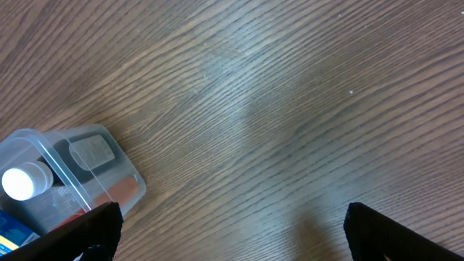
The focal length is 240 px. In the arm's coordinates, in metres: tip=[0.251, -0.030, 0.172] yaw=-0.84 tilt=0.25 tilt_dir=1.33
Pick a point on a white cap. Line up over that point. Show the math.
White cap: at (27, 178)
Going straight down, the gripper lands at: (253, 125)
Gap right in the picture ≈ -0.184 m
Gap up in the picture ≈ -0.030 m
Picture right, in the arm's axes = (cos(yaw), sin(yaw)) = (cos(-0.84), sin(-0.84)) = (0.667, -0.745)
Picture up, in the arm's axes = (-sin(yaw), cos(yaw)) = (0.745, 0.667)
Move = gap right · picture right + gap up · picture up = -0.184 · (0.667, -0.745) + (-0.030) · (0.745, 0.667) = (-0.145, 0.117) m
New position = tip + move = (0.251, -0.030) + (-0.145, 0.117) = (0.106, 0.087) m
Length of the move = √((-0.145)² + 0.117²) = 0.186 m
Lined up to begin with (within 0.02 m)? 0.186 ≥ 0.02, so no
